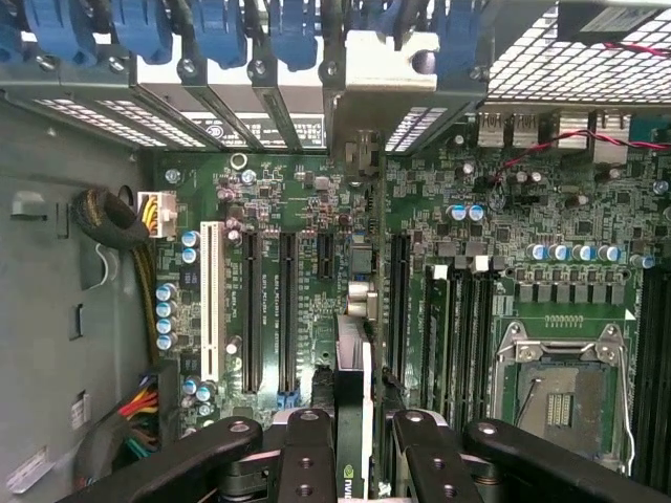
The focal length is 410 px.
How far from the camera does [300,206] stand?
228mm

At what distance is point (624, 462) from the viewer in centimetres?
23.7

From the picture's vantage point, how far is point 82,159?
0.173 m

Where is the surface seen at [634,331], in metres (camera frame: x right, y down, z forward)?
(0.172, 0.043, 0.234)

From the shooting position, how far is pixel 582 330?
23.3cm

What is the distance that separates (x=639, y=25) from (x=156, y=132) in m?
0.170

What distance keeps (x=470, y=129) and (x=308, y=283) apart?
11.9 centimetres

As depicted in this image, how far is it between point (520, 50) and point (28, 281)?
18.6 centimetres

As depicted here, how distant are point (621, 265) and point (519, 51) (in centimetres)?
15.7

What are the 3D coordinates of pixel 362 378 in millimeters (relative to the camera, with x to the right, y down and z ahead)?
(8, 37, 126)

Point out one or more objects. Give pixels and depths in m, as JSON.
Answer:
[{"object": "gpu", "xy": [355, 389], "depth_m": 0.126}, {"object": "motherboard", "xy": [503, 263], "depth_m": 0.213}]

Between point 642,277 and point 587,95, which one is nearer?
point 587,95

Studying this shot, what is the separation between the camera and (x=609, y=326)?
0.232m

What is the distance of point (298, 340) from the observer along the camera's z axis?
0.233 metres

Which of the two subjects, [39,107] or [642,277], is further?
[642,277]

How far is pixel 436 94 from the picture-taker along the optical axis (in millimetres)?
119

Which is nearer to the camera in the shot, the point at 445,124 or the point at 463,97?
the point at 463,97

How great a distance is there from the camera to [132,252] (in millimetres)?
213
